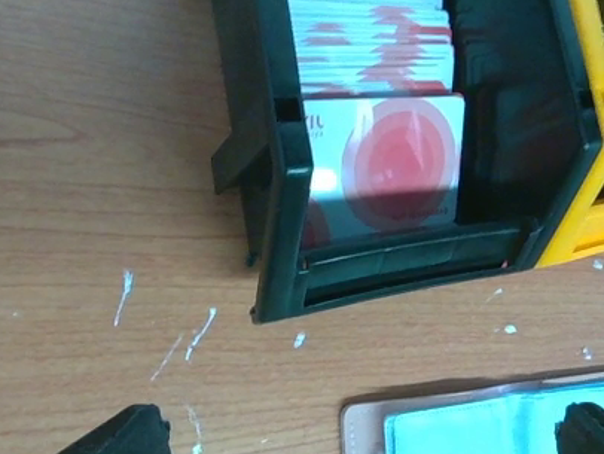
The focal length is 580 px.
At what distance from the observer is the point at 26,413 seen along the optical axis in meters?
0.193

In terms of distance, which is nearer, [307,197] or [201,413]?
[307,197]

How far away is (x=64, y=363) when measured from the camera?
199mm

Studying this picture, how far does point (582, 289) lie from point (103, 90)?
23.8 centimetres

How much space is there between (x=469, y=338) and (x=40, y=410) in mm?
170

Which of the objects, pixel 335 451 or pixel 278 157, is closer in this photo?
pixel 278 157

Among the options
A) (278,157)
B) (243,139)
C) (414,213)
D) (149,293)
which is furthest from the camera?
(414,213)

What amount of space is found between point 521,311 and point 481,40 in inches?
4.92

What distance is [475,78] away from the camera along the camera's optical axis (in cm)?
24.0

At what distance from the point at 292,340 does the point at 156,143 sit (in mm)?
90

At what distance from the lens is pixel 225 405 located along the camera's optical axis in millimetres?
214

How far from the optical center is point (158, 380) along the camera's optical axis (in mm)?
208

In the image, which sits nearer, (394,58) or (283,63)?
(283,63)

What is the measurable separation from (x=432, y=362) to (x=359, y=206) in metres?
0.078

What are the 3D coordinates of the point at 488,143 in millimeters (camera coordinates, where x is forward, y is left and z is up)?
(237, -78, 35)

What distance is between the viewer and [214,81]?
0.233 metres

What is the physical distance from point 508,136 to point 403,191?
0.156ft

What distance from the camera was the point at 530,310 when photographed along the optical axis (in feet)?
0.882

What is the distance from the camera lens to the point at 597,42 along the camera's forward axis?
0.661 ft

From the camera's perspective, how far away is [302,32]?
0.218 meters

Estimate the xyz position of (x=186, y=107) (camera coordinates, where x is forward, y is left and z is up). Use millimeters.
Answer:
(227, 44, 46)

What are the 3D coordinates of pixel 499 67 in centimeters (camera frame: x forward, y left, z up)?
(22.8, -7.9, 6.4)

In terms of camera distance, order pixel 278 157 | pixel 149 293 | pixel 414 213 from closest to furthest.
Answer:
pixel 278 157, pixel 149 293, pixel 414 213
